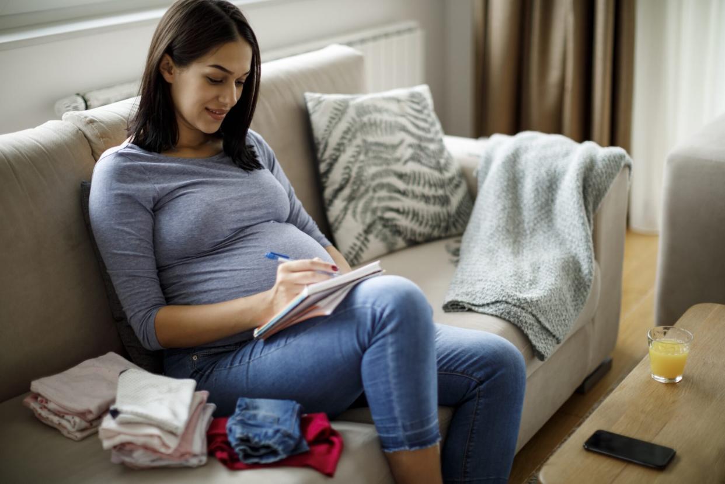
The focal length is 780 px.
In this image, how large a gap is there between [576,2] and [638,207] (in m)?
0.87

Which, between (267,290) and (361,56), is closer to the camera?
(267,290)

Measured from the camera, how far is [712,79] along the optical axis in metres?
2.87

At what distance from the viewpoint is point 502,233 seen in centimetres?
197

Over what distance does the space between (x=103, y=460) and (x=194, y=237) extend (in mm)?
426

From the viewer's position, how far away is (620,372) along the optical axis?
219 cm

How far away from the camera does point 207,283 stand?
4.69 feet

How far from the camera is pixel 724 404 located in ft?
4.38

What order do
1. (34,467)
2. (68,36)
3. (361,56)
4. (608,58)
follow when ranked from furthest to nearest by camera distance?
(608,58)
(361,56)
(68,36)
(34,467)

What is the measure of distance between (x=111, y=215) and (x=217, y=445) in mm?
451

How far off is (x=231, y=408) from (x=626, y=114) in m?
2.15

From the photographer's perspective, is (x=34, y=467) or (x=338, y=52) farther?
(x=338, y=52)

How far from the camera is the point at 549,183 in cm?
202

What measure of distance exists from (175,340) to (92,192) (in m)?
0.31

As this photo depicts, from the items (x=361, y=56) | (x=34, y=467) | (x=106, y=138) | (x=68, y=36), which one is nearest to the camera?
(x=34, y=467)

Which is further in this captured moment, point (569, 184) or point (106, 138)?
point (569, 184)

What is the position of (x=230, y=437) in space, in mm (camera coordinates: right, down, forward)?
(-202, 300, 1192)

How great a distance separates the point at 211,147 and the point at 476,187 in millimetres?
898

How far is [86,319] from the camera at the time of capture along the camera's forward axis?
4.91 ft

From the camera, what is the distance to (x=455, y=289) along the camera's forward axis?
70.6 inches

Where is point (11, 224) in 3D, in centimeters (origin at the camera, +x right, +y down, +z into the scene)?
(-63, -3, 139)

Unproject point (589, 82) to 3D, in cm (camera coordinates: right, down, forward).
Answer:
(87, -61, 298)

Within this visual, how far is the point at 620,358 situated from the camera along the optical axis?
7.41 ft
